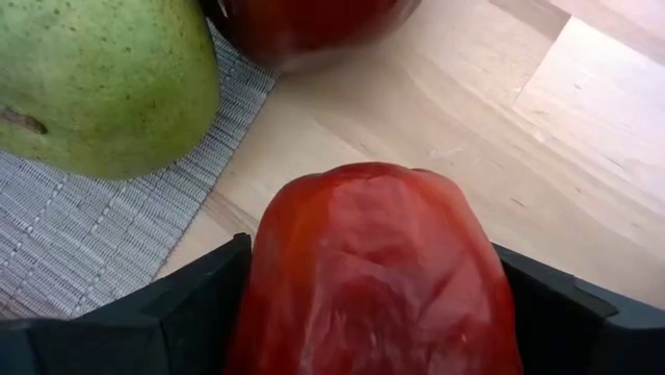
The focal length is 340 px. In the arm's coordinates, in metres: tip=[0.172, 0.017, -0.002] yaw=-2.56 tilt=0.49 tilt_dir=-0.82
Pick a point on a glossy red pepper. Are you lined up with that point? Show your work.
Glossy red pepper: pixel (375, 272)
Spot straight below the gripper: (362, 245)
Gap right in the picture ≈ 0.001 m
Gap up in the picture ≈ -0.003 m
Picture right, in the arm's axes = (cos(yaw), sin(yaw)) = (cos(-2.56), sin(-2.56)) = (-0.836, -0.549)
Picture up, in the arm's axes = (-sin(yaw), cos(yaw)) = (0.549, -0.836)
Move = gap right × picture right + gap up × picture up = 0.001 × (-0.836, -0.549) + (-0.003) × (0.549, -0.836) = (-0.002, 0.002) m
Goal = tip + move = (0.172, 0.017) + (-0.002, 0.002) = (0.170, 0.019) m
Length of the move = √((-0.002)² + 0.002²) = 0.003 m
Lined up (within 0.02 m)? 0.003 < 0.02, so yes
